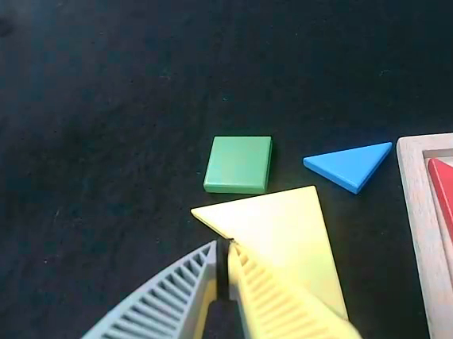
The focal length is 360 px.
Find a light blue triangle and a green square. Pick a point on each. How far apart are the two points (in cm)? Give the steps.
Light blue triangle: at (350, 167), depth ≈ 18.5 cm
Green square: at (239, 162), depth ≈ 19.7 cm
Difference in the image plane ≈ 5.7 cm
Depth difference = 19.7 - 18.5 = 1.2 cm
Distance = √(difference in the image plane² + depth difference²) = √(5.7² + 1.2²) = 5.8 cm
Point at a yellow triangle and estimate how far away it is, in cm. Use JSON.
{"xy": [280, 225], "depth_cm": 17.6}
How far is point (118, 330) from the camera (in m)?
0.083
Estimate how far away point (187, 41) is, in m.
0.268
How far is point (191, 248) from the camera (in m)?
0.188
